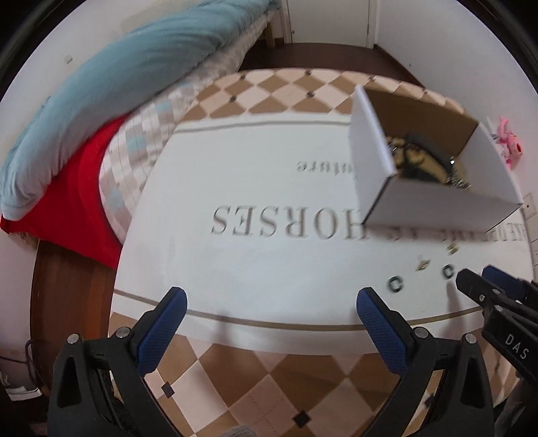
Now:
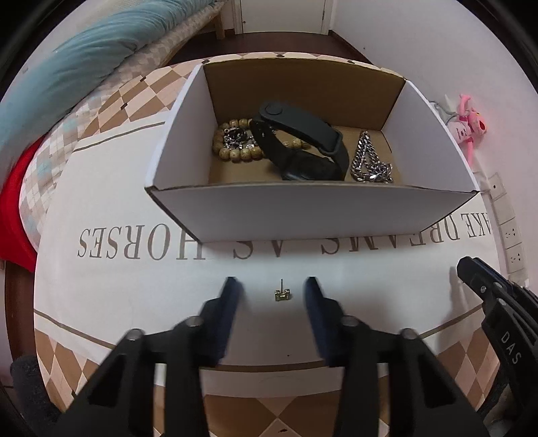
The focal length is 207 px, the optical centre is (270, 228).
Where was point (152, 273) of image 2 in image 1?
[322, 249]
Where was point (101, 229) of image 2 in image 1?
[248, 208]
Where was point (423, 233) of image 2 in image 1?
[487, 233]
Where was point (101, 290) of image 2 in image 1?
[252, 267]
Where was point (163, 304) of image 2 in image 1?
[336, 276]
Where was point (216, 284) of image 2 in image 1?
[380, 258]
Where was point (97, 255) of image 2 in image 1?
[245, 233]
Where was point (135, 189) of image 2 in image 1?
[284, 176]
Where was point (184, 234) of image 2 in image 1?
[349, 218]
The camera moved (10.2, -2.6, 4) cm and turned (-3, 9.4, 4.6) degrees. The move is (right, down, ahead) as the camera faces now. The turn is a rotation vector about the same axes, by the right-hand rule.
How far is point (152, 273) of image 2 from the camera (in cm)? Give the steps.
In image 1: (322, 249)
Lens distortion: too large to triangulate
Depth by eye ≈ 13.0 cm
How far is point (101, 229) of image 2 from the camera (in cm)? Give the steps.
In image 1: (248, 208)
Lens distortion: too large to triangulate
Depth by eye ≈ 14.2 cm
